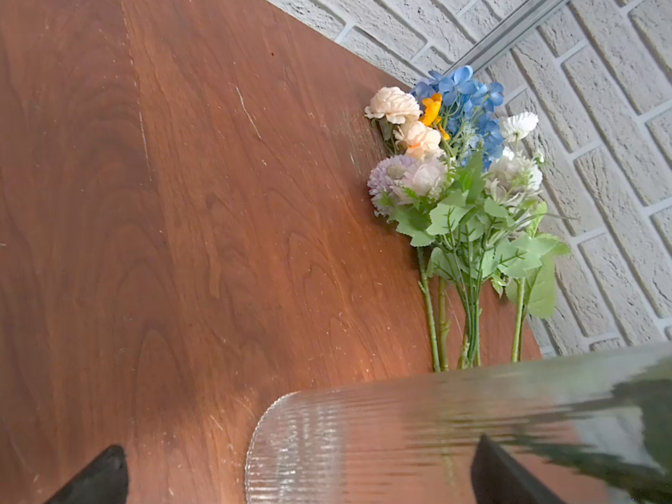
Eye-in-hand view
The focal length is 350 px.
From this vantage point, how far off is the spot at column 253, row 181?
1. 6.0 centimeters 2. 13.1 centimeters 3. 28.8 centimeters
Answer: 3
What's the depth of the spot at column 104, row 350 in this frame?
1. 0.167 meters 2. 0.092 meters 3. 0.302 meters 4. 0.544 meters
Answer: 1
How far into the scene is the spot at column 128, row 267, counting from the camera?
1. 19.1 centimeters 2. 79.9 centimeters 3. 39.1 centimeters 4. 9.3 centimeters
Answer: 1
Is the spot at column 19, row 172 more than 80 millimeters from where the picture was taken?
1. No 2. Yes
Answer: 2
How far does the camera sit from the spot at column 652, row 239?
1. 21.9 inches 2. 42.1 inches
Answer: 1
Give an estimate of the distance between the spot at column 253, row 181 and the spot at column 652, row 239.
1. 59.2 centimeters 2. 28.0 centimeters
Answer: 1
